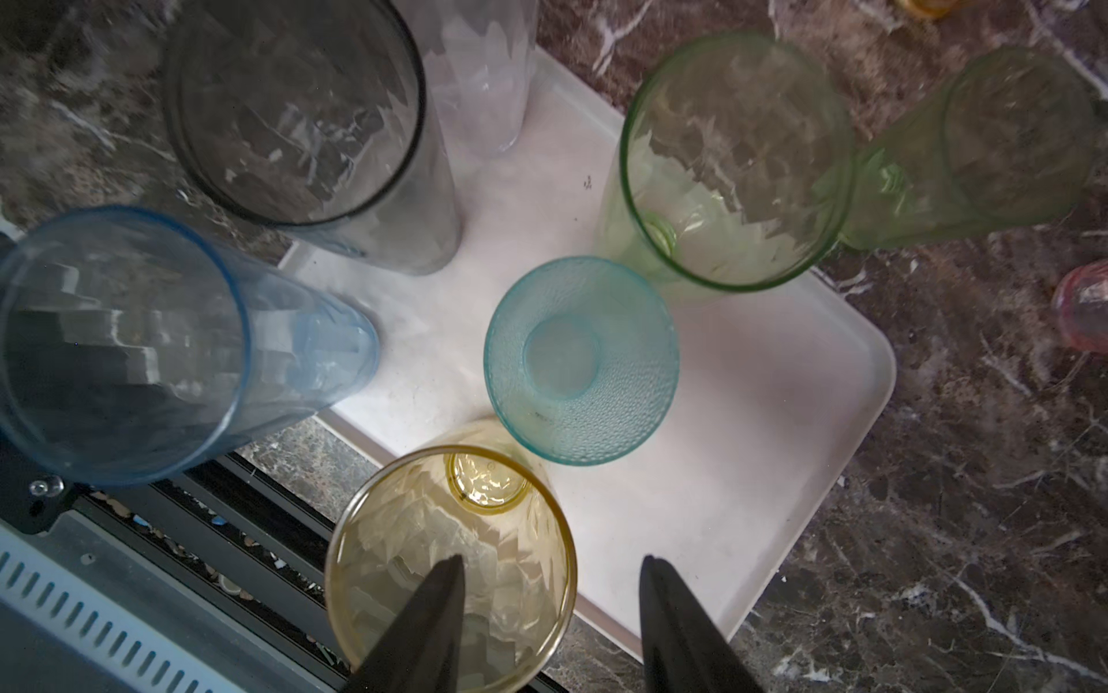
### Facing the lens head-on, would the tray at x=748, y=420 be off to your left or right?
left

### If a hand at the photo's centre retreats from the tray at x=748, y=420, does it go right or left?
left

